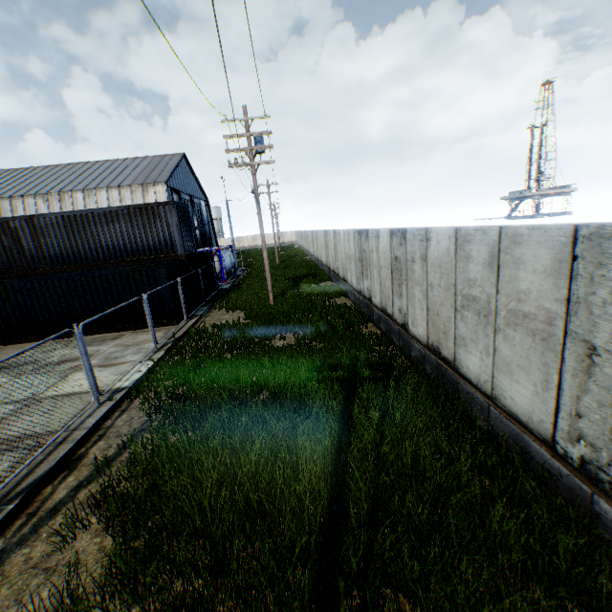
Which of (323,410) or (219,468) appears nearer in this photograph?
(219,468)

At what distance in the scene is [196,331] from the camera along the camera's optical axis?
13086mm

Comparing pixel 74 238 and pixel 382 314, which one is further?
pixel 74 238

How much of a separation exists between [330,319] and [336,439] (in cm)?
766

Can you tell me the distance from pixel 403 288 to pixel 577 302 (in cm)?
533

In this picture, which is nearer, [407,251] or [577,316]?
[577,316]

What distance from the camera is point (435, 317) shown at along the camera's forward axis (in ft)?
23.0

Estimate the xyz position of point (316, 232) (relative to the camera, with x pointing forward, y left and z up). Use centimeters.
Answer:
(3003, -99, 718)

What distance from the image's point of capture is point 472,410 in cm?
585

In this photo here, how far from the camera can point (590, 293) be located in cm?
333

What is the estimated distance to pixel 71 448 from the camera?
20.9 ft

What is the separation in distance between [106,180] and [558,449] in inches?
1980

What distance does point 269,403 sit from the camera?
7020 mm

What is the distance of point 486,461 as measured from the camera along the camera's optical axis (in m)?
4.57

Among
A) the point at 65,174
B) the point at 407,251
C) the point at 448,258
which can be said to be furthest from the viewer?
the point at 65,174

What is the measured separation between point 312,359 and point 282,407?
8.53ft

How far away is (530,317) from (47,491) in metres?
8.46

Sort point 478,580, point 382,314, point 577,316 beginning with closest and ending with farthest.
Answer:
point 478,580, point 577,316, point 382,314

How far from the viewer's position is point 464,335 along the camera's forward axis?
5910 millimetres

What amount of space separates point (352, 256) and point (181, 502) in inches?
491

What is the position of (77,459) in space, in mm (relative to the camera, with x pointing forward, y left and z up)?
(6258, 4664, -3139)

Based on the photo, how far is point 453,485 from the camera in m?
4.22

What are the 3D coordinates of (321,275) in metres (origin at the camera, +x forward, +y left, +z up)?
(23.31, -1.20, 2.29)
